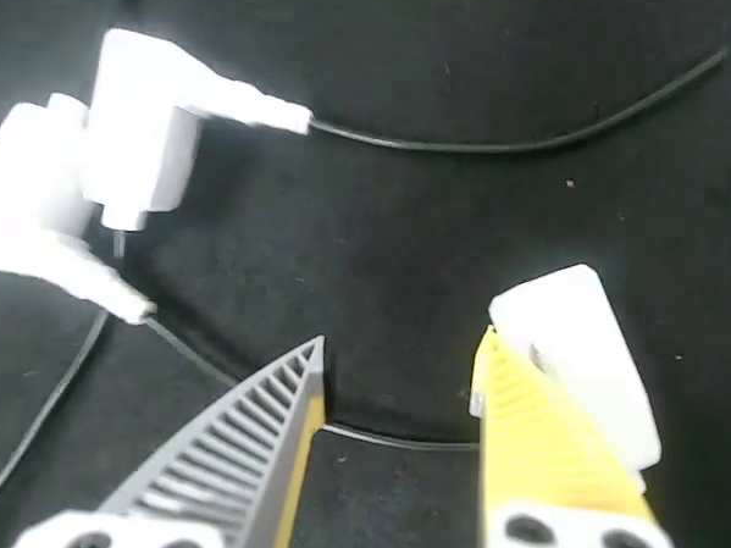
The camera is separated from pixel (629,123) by 16.5 centimeters.
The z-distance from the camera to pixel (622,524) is 7.4 centimeters.
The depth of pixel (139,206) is 16.4 centimeters.
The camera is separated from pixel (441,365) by 16.2 centimeters.
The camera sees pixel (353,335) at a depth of 16.6 centimeters.
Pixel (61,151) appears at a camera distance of 16.6 centimeters.
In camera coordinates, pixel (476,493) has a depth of 15.6 centimeters.
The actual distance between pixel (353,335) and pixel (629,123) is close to 10.3 centimeters.
